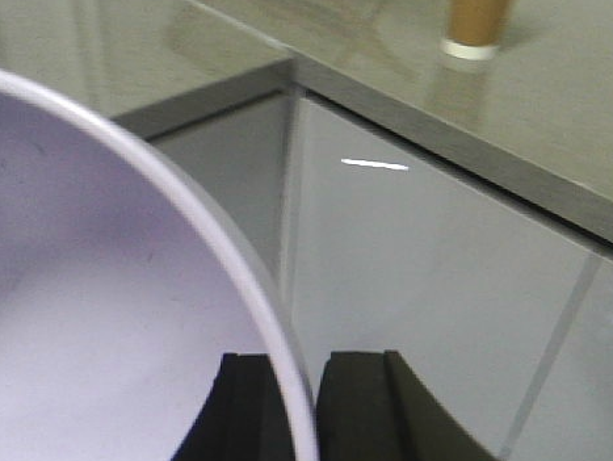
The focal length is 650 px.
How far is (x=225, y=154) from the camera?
0.808m

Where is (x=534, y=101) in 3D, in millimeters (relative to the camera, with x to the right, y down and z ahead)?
(250, -141, 716)

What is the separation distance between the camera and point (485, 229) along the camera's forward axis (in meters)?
0.708

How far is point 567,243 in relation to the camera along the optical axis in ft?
2.098

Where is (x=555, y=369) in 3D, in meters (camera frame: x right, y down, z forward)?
(0.273, 0.152, 0.717)

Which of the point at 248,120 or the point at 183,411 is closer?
the point at 183,411

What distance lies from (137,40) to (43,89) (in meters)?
0.748

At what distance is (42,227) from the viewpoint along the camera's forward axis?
0.137 m

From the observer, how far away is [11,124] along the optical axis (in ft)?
0.379

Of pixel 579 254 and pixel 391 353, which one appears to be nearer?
pixel 391 353

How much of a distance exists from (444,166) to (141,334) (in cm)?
60.8

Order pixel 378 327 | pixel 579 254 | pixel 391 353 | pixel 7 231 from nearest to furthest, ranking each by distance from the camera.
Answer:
pixel 391 353 → pixel 7 231 → pixel 579 254 → pixel 378 327

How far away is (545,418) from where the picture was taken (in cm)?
75.9

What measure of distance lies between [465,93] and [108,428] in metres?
0.648

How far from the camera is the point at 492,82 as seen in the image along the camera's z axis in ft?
2.459

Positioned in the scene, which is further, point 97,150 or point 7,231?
point 7,231

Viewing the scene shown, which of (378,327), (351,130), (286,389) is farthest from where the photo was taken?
(378,327)

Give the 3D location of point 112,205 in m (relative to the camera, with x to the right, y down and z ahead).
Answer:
(-0.038, -0.005, 0.128)

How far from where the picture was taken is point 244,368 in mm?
104

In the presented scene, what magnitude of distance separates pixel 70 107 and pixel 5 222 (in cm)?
4.9

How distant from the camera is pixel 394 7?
922 millimetres

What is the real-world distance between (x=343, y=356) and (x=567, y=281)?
0.603 meters

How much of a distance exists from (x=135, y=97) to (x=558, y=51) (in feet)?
1.713
